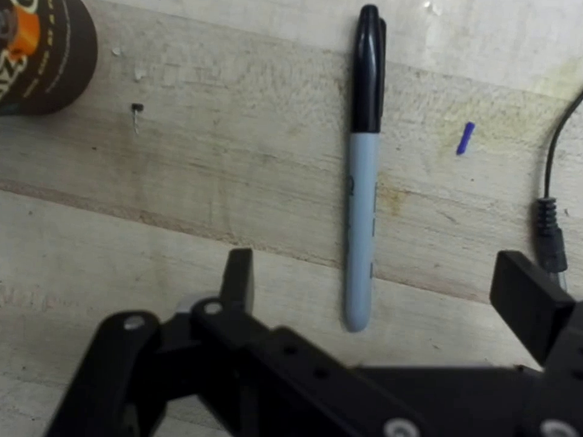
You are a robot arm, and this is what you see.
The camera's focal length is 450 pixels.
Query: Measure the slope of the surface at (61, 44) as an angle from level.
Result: approx. 83°
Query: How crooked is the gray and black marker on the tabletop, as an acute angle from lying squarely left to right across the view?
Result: approx. 89°
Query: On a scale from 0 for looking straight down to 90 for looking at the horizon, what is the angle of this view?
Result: approx. 9°
